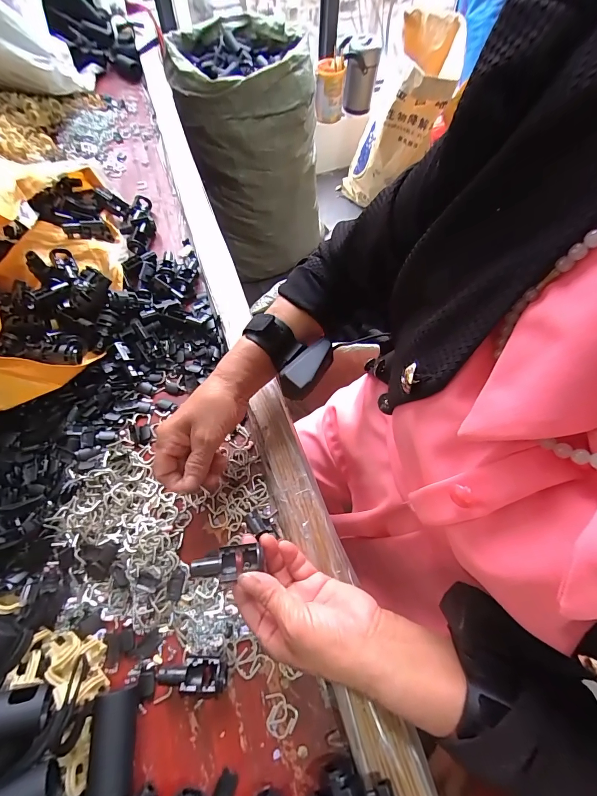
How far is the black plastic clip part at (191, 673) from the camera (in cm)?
28.6
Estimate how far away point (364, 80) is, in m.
1.383
